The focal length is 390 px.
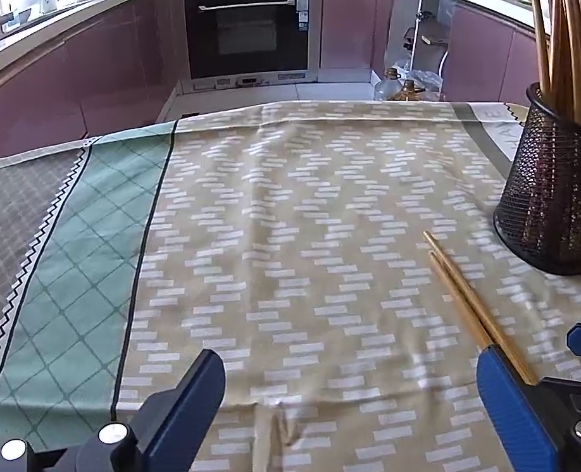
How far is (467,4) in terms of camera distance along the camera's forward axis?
1061 millimetres

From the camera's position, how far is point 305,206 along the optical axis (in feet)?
0.834

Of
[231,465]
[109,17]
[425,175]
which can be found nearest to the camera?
[231,465]

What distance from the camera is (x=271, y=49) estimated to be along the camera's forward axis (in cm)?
220.8

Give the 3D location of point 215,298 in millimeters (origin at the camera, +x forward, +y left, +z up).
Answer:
(200, 40, -32)

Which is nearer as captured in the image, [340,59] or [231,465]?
[231,465]

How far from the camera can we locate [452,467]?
126 millimetres

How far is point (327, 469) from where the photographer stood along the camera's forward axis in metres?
0.132

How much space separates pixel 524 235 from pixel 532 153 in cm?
5.2

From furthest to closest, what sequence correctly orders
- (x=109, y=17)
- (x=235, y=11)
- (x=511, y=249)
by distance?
(x=235, y=11), (x=109, y=17), (x=511, y=249)

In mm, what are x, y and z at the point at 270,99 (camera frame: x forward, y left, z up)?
(2186, 132, 793)

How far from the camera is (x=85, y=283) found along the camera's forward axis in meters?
0.211

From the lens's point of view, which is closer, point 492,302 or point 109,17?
point 492,302

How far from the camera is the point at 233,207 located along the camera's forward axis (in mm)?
257

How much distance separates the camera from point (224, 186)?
275 millimetres

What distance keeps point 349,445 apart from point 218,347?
0.075 meters

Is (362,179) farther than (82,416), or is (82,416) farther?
(362,179)

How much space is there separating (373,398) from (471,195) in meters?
0.173

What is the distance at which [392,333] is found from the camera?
0.180 metres

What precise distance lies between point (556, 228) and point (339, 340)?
0.141m

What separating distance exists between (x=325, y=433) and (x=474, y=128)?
1.024 feet

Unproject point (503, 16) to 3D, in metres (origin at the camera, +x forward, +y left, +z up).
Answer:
(0.866, -0.581, 0.644)

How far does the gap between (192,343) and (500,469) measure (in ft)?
0.494
